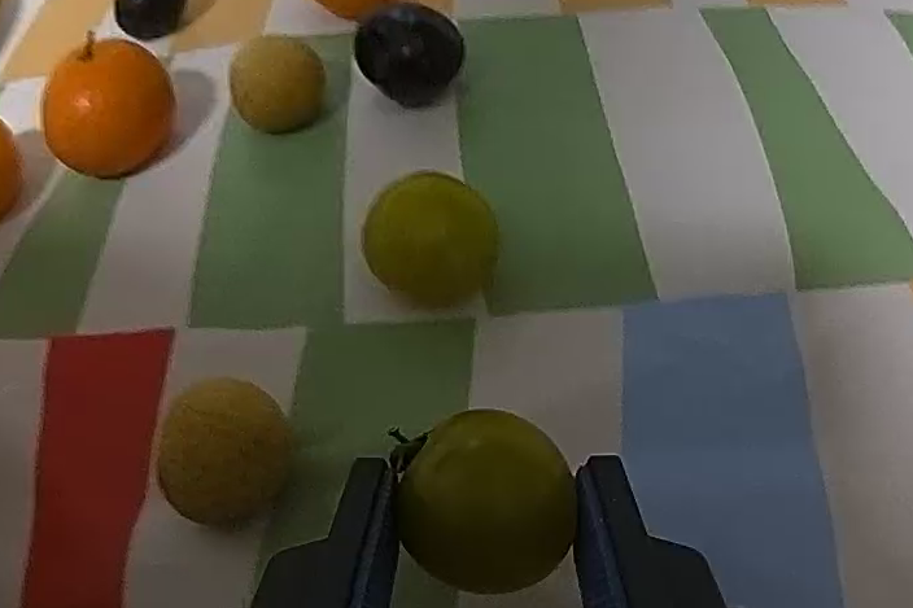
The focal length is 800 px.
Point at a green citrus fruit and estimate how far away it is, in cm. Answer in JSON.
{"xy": [486, 499], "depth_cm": 10.7}
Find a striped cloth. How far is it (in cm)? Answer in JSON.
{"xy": [865, 206], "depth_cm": 18.6}
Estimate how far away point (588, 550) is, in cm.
10.0
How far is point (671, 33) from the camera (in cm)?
23.6
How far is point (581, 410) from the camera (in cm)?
15.7
